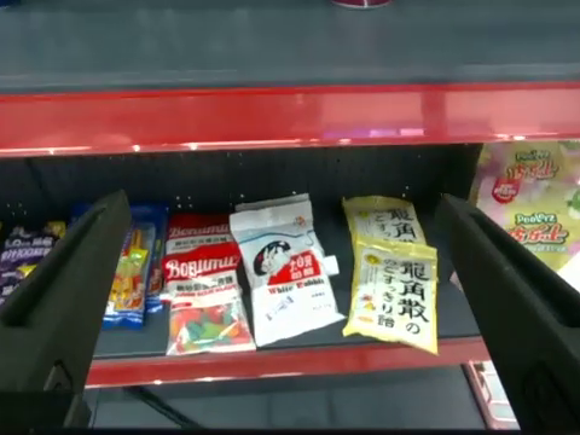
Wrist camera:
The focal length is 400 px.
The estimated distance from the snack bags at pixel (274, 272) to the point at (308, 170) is 210 mm.
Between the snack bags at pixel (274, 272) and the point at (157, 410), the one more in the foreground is the snack bags at pixel (274, 272).
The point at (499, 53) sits 306 mm from the camera.
